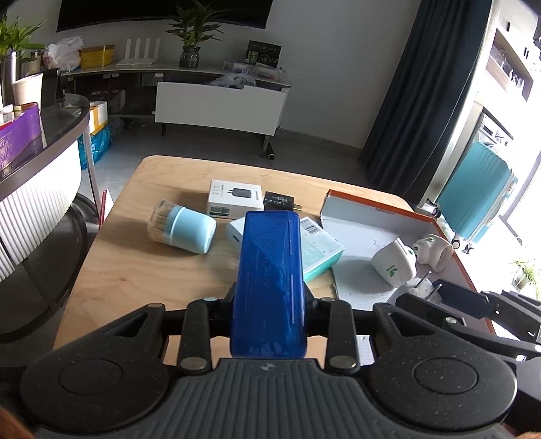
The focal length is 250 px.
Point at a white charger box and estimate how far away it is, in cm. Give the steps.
Location: (230, 199)
Endpoints: (208, 197), (263, 204)
Size in the image = √((263 − 208)² + (204 − 197)²) = 55 px
Physical size ≈ 7.0 cm
Distance = focal length × physical size ÷ size in the image = 250 × 7.0 ÷ 55 = 31.8 cm
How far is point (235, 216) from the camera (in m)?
0.318
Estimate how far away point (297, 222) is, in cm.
12.7
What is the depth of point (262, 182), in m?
0.411
